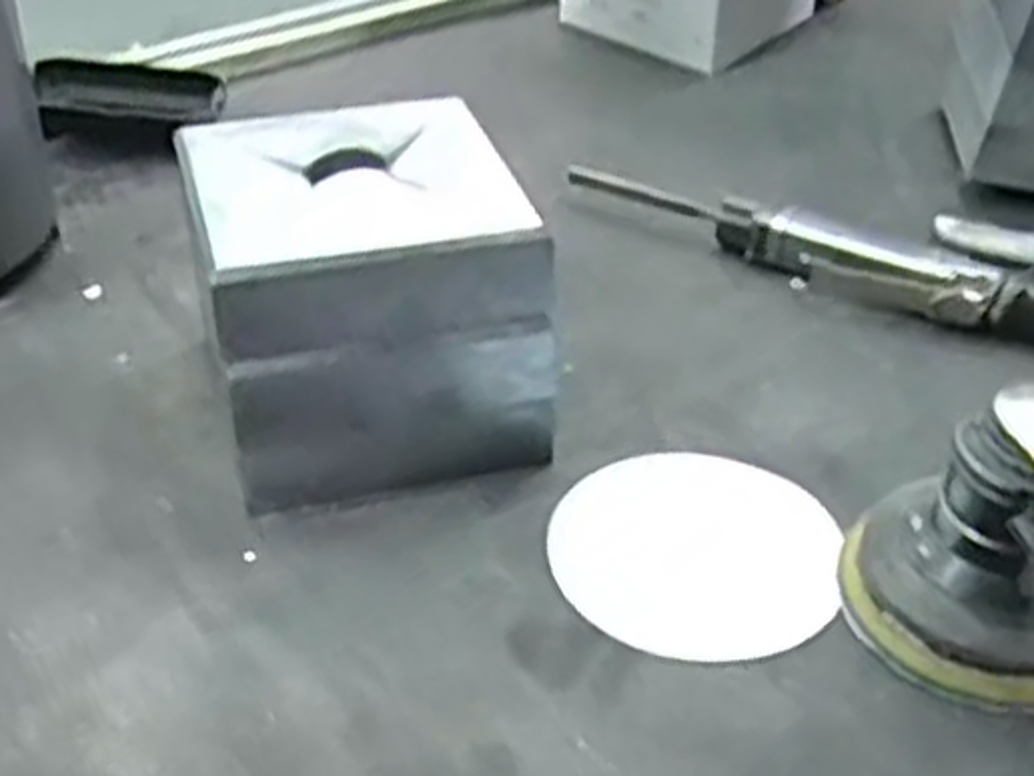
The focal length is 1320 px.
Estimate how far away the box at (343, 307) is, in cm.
55.2
